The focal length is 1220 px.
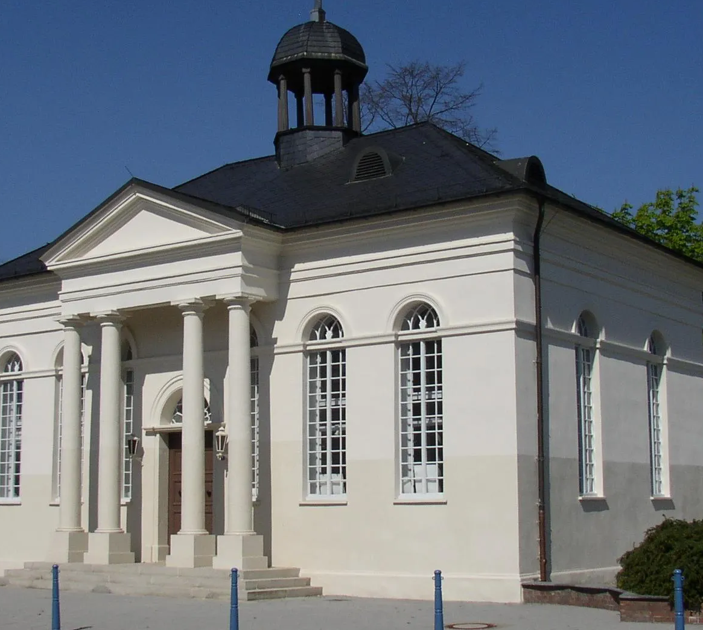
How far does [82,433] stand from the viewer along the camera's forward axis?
28456 millimetres

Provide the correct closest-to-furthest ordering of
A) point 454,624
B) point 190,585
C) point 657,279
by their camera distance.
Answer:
point 454,624, point 190,585, point 657,279

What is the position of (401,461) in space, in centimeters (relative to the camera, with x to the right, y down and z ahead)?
(96, 282, 2351)

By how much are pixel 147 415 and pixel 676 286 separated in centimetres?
1279

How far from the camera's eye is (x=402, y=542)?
22931 mm

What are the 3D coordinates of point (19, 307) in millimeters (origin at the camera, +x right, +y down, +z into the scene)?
(-8254, -188, 30260)

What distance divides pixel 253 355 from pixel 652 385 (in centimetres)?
925

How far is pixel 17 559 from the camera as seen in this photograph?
96.0ft

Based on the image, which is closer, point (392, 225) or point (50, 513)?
point (392, 225)

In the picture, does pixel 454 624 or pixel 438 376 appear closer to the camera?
pixel 454 624

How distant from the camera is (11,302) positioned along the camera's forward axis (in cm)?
3046

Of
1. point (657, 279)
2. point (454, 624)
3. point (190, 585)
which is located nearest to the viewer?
point (454, 624)

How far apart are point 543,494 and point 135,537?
9712 mm

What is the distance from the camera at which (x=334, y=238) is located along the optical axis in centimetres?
2445

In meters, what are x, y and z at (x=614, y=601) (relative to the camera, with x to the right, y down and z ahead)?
(4.24, 4.61, 19.84)

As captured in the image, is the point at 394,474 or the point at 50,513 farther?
the point at 50,513

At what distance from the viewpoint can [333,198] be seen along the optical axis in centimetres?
2574

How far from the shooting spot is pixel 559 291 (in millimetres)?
24043

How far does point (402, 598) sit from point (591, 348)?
6.57 meters

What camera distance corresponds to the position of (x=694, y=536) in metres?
18.5

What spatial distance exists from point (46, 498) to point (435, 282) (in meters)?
11.6

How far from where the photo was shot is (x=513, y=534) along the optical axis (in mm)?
21727

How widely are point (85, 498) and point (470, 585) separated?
1024cm
